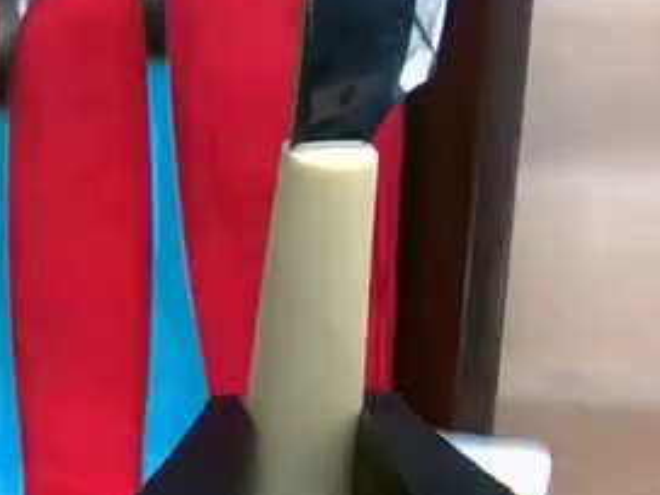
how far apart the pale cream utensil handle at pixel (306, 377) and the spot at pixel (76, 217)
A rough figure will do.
Around 11 centimetres.
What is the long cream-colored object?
a utensil handle
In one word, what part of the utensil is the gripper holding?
handle
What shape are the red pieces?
long strips
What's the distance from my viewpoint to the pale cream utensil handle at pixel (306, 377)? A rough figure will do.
Around 10 centimetres.
